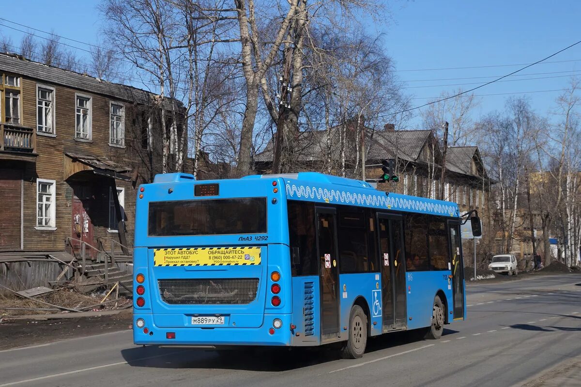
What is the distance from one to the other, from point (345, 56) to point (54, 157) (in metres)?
12.2

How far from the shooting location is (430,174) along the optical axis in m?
59.4

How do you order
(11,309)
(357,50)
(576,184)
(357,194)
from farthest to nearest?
1. (576,184)
2. (357,50)
3. (11,309)
4. (357,194)

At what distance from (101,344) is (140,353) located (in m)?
2.24

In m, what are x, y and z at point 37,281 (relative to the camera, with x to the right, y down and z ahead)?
(-8.76, 3.04, 25.28)

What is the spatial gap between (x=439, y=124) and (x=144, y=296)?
47982 millimetres

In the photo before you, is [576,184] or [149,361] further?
[576,184]

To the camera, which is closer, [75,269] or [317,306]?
[317,306]

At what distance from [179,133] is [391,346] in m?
20.4

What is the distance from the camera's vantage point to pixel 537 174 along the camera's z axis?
7381cm

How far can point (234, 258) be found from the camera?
33.8 feet

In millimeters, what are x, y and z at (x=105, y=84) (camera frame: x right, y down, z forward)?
(-7840, -4634, 31000)

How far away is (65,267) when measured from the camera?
2605cm

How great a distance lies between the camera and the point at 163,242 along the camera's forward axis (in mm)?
10742

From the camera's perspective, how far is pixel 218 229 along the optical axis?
10.5m

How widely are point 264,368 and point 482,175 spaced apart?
6544 centimetres

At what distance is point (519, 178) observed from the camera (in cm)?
6931

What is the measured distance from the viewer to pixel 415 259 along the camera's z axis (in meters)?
14.5

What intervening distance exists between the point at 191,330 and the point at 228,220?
164 cm

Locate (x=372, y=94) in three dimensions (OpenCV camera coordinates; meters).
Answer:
(4.37, -5.27, 38.91)

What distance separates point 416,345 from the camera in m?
14.3

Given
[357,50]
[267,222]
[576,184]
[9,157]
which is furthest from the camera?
[576,184]
